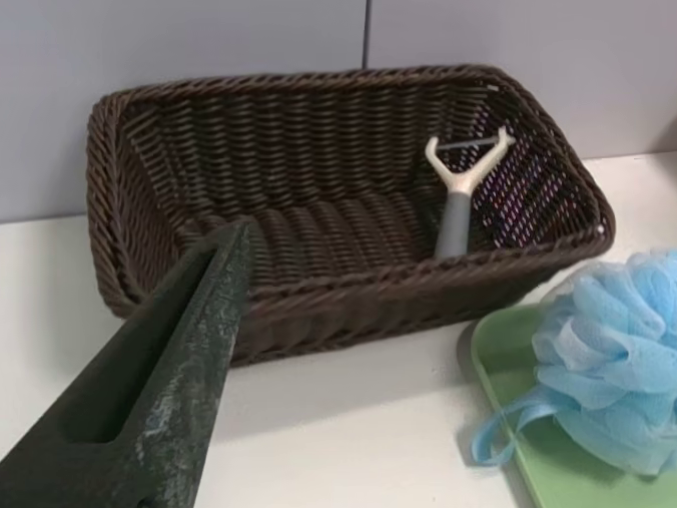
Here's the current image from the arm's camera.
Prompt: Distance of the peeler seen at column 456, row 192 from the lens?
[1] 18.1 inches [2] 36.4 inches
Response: [1] 18.1 inches

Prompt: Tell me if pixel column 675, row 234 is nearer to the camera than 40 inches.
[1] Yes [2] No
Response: [1] Yes

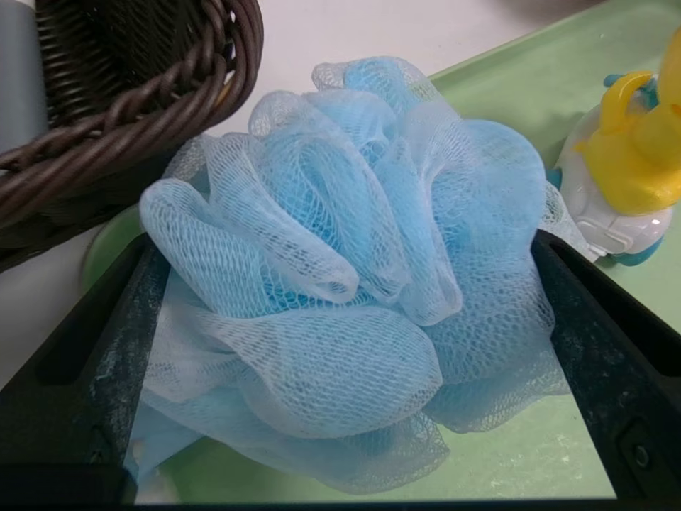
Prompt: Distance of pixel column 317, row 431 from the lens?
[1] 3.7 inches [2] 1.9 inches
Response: [1] 3.7 inches

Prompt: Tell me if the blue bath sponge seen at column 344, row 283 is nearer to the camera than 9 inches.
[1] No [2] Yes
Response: [2] Yes

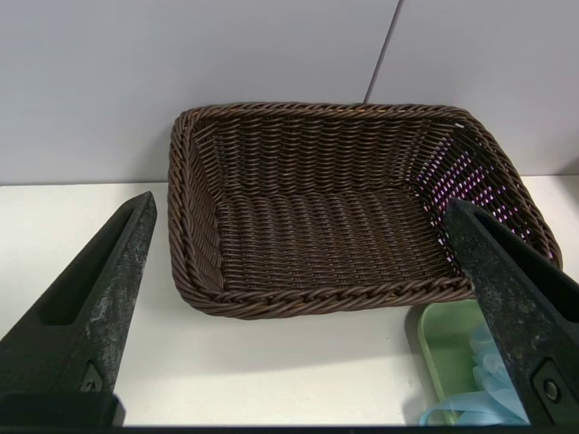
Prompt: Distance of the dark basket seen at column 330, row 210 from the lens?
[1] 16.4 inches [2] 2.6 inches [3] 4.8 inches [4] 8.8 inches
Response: [1] 16.4 inches

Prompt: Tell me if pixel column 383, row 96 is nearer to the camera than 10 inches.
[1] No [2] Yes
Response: [1] No

